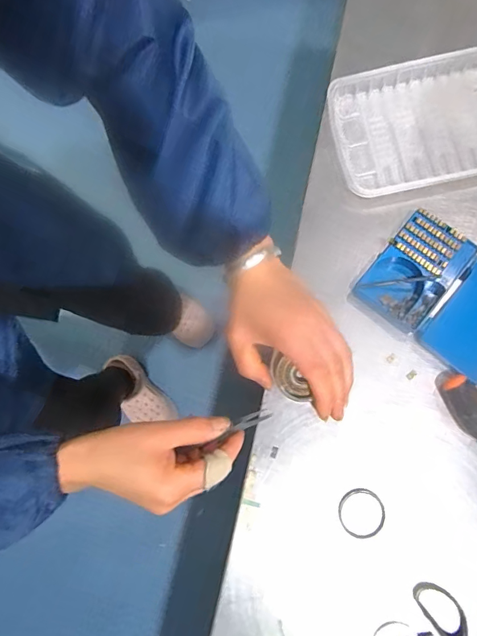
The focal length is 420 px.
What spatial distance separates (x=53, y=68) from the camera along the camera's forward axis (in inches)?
11.27

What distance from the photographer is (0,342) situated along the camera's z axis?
1.835 ft

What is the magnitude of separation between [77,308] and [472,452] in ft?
1.771

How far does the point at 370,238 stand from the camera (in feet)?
1.359

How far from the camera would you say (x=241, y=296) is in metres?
0.371

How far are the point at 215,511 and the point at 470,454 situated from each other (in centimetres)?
88.6

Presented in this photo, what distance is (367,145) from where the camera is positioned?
43.1cm

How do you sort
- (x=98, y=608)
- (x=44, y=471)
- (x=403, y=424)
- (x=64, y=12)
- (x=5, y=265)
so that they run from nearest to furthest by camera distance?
(x=64, y=12)
(x=44, y=471)
(x=403, y=424)
(x=5, y=265)
(x=98, y=608)

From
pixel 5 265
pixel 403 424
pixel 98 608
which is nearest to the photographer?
pixel 403 424

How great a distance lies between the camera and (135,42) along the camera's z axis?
0.919 ft

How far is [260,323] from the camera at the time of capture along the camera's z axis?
36.0cm

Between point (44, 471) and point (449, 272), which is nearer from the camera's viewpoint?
point (44, 471)

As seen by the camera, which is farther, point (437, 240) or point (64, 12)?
point (437, 240)

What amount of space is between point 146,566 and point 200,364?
66.2 cm

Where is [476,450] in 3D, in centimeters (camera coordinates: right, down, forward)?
(21.7, 12.0, 35.9)

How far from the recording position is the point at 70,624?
1.146 m

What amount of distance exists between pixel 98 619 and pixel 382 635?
1.086 m

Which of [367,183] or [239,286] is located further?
[367,183]

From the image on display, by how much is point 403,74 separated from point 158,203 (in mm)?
302

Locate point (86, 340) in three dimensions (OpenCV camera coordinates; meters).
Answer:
(-0.372, 0.056, 1.097)

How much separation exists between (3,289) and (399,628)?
0.502 m

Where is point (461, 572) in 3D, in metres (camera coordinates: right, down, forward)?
(0.193, 0.219, 0.339)

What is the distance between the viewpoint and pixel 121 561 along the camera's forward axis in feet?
4.232
